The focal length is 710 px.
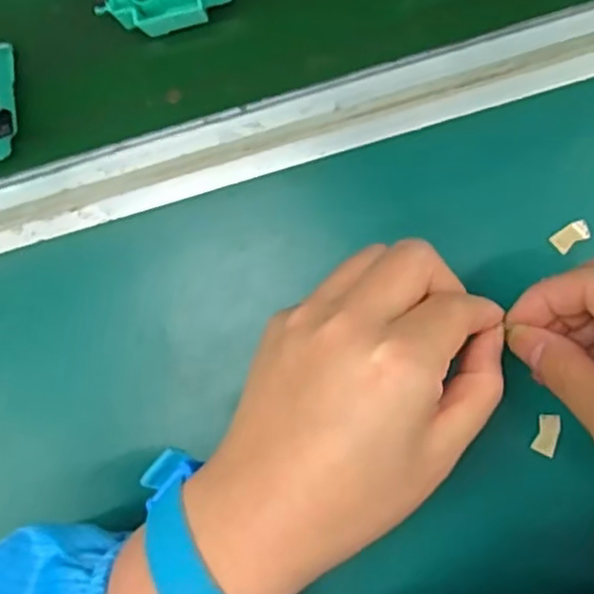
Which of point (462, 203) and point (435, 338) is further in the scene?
point (462, 203)

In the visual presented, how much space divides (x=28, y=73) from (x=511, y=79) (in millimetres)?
274

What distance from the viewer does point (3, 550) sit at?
1.000 ft

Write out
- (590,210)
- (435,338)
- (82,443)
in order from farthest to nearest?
(82,443) > (590,210) > (435,338)

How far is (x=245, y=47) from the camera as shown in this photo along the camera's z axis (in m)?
0.39

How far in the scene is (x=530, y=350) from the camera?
11.42 inches

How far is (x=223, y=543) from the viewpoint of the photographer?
0.840ft

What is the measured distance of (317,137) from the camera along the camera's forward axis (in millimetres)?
381

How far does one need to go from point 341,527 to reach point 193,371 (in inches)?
6.64

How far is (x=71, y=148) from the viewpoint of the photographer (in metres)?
0.40

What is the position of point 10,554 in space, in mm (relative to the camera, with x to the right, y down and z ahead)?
(-114, 101, 304)

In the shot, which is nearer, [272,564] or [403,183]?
[272,564]

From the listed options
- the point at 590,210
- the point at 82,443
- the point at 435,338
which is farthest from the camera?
the point at 82,443

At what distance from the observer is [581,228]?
36.2cm

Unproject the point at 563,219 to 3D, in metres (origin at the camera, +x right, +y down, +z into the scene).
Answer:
(0.140, -0.041, 0.365)

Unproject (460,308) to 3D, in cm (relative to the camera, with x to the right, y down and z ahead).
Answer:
(6.1, 0.4, 26.3)

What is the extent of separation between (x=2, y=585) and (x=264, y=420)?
12.7cm

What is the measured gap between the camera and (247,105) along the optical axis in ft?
1.28

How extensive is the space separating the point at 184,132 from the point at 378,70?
114 millimetres

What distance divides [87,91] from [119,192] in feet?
0.21

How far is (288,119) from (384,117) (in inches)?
2.09

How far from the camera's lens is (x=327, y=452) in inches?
9.62
